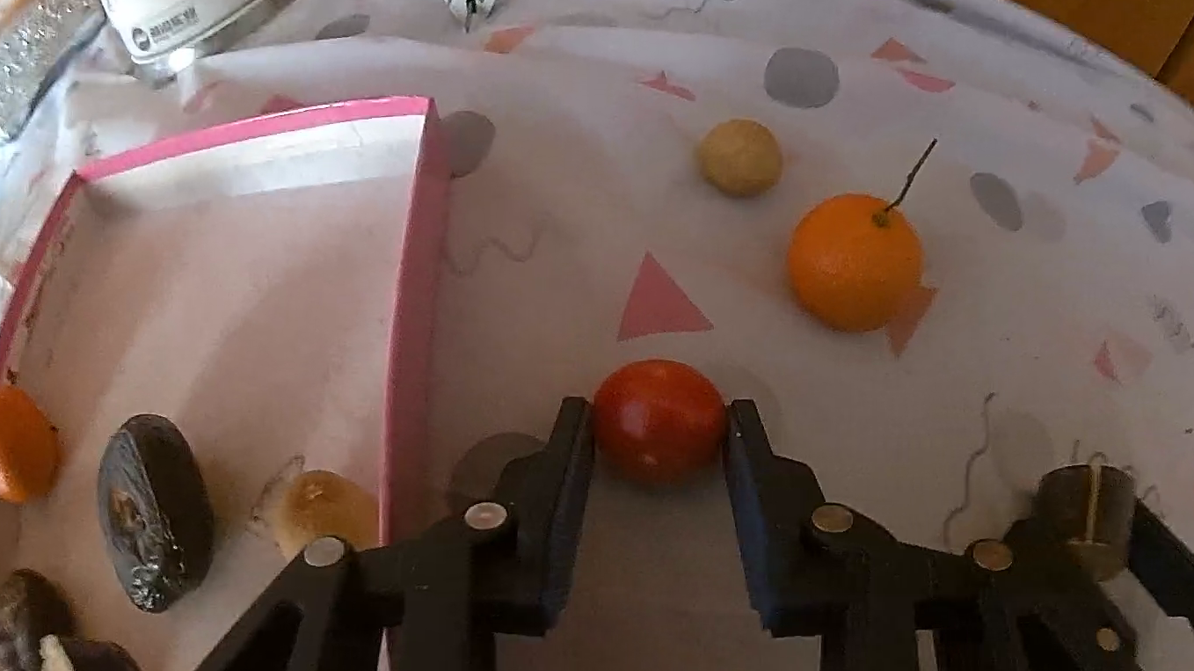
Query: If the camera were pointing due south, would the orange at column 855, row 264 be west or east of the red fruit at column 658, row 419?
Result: West
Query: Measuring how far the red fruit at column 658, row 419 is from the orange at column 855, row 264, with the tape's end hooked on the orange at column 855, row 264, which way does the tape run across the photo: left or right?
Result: Left
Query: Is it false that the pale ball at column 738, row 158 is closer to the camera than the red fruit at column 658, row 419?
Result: Yes
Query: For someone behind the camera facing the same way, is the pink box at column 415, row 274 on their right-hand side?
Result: No
